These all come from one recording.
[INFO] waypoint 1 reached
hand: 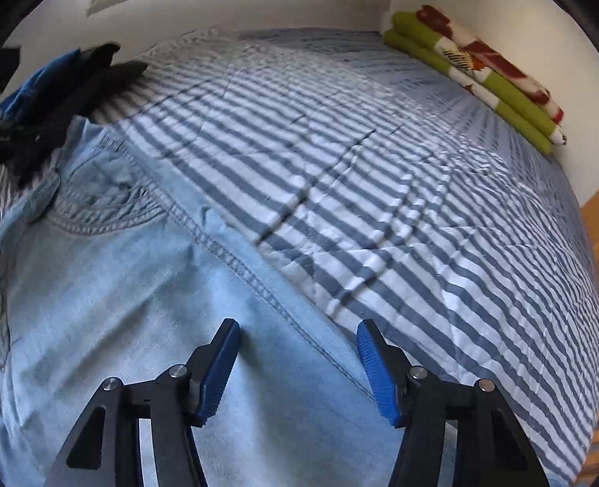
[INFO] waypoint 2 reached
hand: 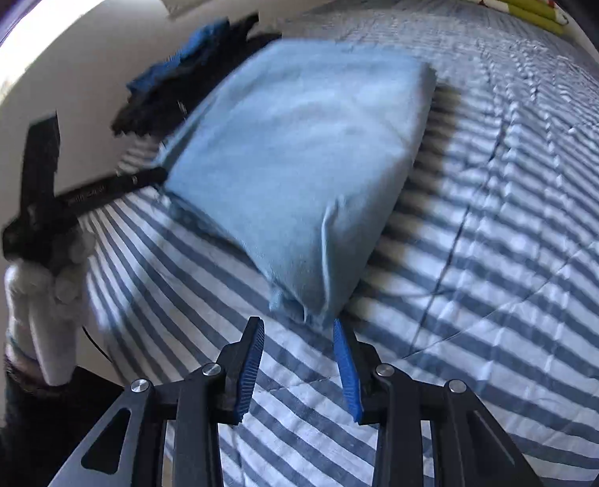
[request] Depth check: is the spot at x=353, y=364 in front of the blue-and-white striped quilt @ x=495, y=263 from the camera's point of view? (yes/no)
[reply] yes
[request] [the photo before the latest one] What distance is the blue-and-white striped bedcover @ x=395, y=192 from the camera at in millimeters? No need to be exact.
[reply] I'd estimate 210 mm.
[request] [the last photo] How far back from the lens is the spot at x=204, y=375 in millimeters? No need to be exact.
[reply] Roughly 66 mm.
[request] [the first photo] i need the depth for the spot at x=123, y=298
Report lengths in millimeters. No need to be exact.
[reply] Around 113 mm.
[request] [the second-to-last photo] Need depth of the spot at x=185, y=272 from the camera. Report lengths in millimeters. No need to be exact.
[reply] About 135 mm from the camera.
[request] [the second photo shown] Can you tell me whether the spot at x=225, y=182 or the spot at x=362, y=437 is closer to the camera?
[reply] The spot at x=362, y=437 is closest.
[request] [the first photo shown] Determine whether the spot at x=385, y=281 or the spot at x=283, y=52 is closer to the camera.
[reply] The spot at x=385, y=281 is the nearer one.
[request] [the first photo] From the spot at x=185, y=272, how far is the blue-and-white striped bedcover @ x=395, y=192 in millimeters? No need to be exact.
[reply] Somewhere around 186 mm.
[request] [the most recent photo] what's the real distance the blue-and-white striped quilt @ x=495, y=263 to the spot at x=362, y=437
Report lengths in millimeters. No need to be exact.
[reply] It's about 128 mm.
